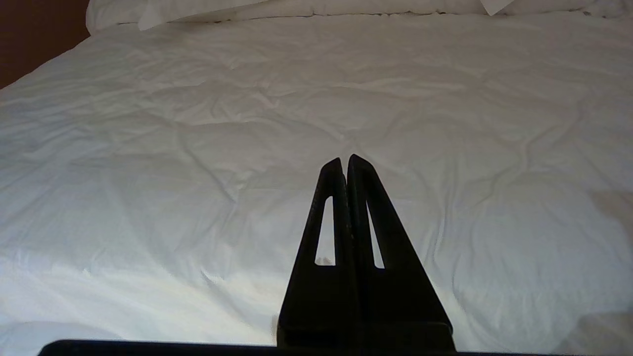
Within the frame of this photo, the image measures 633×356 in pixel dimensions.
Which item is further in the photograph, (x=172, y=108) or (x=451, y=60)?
(x=451, y=60)

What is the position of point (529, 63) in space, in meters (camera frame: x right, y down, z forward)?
(0.517, -0.289, 0.772)

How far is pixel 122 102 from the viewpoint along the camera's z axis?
67.2 cm

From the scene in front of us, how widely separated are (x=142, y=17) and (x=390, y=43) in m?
0.666

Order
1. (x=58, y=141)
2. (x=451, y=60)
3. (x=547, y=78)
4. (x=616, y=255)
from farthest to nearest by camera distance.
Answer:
(x=451, y=60) → (x=547, y=78) → (x=58, y=141) → (x=616, y=255)

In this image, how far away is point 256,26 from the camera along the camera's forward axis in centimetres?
100.0

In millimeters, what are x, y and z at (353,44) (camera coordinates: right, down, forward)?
(101, -382, 888)

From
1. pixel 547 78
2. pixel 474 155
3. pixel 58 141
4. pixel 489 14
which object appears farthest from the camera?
pixel 489 14

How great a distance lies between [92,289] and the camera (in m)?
0.428

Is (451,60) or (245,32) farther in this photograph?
(245,32)

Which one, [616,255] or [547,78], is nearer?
[616,255]

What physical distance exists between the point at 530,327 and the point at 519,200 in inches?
6.57

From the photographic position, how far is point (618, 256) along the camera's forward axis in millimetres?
390

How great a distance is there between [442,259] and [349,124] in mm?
300

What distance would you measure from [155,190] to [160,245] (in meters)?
0.098

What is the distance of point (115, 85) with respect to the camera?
73.0 centimetres

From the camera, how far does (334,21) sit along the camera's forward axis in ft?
3.364

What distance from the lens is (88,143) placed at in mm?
566

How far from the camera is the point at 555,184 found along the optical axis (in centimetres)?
46.8

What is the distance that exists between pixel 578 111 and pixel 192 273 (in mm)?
735

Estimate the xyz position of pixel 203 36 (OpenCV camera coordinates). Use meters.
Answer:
(-0.337, -0.432, 0.945)

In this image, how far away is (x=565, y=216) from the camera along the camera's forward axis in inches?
16.77

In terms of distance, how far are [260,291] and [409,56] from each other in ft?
2.295
